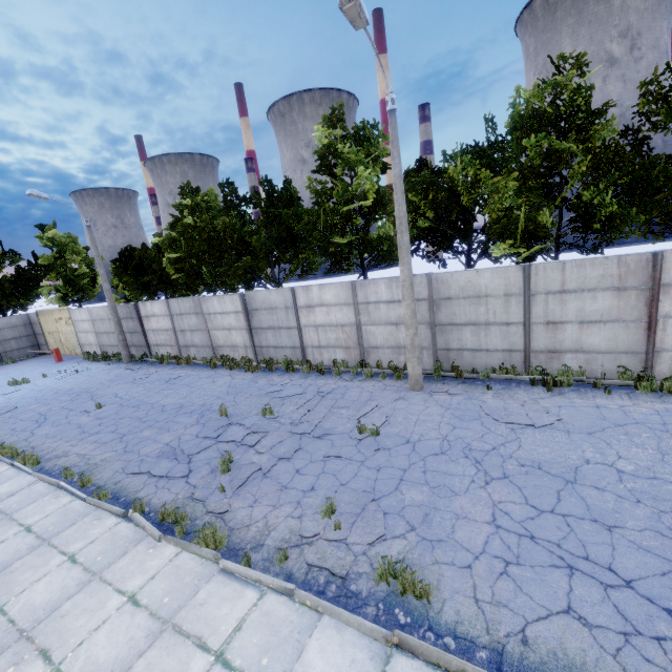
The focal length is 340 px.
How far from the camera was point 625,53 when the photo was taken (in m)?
54.0

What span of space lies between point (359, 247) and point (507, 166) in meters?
6.83

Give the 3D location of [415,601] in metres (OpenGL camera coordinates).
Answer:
(1.10, -3.68, -4.66)

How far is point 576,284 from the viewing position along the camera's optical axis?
990 cm

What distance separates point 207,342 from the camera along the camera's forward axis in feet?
61.7

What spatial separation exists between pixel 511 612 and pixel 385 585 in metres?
1.65

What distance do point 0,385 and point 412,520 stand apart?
26190mm

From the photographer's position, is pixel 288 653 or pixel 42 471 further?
pixel 42 471

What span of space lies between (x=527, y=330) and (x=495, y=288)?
1.70 metres

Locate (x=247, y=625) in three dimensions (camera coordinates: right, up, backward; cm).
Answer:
(-123, -401, -466)

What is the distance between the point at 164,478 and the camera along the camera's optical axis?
8422 mm

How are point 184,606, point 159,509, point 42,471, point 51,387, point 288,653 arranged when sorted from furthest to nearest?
point 51,387, point 42,471, point 159,509, point 184,606, point 288,653

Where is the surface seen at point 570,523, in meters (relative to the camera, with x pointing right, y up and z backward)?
(3.86, -3.08, -5.52)

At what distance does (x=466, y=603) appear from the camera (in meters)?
4.54

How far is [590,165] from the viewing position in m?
11.3

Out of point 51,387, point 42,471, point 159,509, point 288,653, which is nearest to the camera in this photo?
point 288,653

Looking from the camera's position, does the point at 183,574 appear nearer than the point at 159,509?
Yes

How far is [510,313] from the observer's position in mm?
10984

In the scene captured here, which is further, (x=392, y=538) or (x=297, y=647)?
(x=392, y=538)

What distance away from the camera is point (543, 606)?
14.3ft

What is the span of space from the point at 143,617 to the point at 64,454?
7870mm

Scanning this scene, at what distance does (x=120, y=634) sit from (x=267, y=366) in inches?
447

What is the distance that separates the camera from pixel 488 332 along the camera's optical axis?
11.5 m
